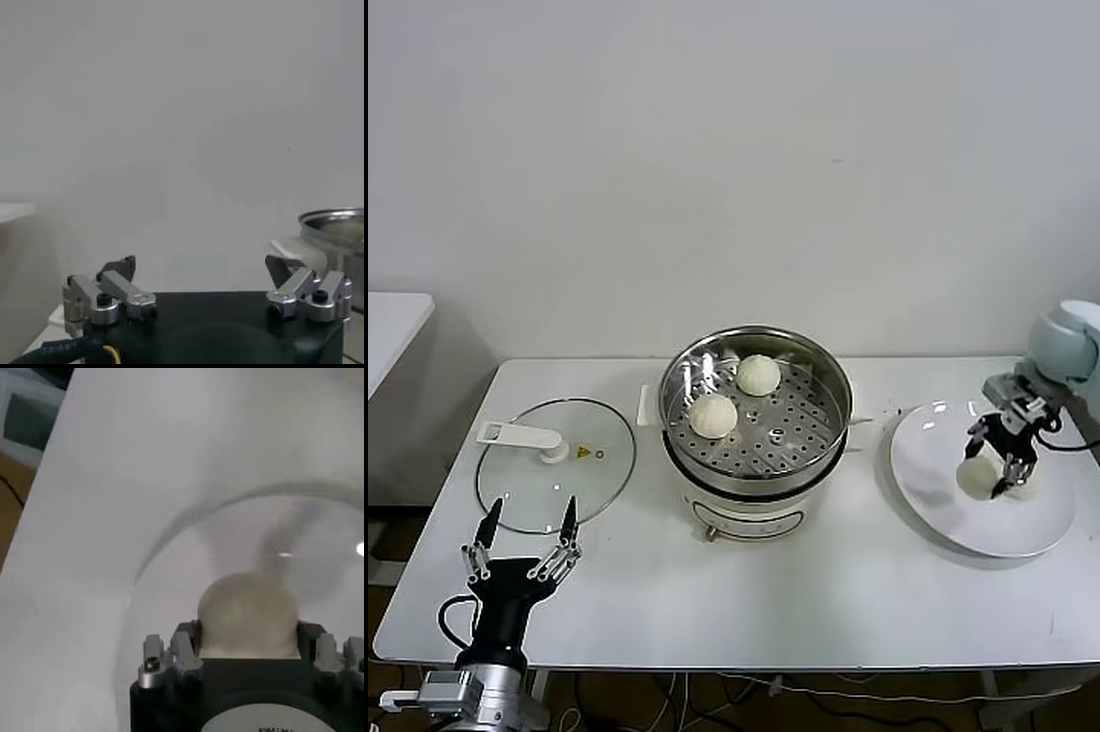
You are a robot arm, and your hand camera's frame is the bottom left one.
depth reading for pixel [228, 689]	5.5 in.
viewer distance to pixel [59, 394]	35.7 in.
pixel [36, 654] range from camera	13.4 in.
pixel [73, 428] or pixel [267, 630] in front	Pixel [267, 630].
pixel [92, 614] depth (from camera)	13.1 in.
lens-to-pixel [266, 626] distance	8.4 in.
